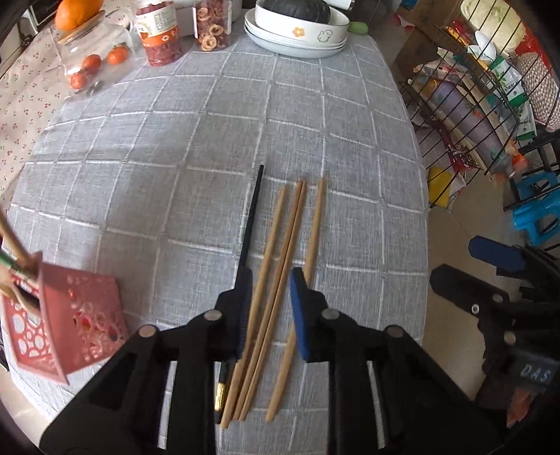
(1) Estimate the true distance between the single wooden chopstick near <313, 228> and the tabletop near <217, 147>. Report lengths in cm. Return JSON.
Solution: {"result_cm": 12.1}
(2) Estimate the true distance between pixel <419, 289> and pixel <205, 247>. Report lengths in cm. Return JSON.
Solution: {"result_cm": 22.2}
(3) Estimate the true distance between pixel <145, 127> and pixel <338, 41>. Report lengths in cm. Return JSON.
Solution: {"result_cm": 29.7}
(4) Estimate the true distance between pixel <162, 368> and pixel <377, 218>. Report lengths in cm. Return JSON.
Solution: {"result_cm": 21.4}
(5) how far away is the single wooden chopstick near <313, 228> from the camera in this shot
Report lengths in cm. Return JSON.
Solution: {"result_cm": 18.5}
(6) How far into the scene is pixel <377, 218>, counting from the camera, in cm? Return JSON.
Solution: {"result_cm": 20.1}
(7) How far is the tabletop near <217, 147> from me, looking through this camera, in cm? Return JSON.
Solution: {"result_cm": 20.1}
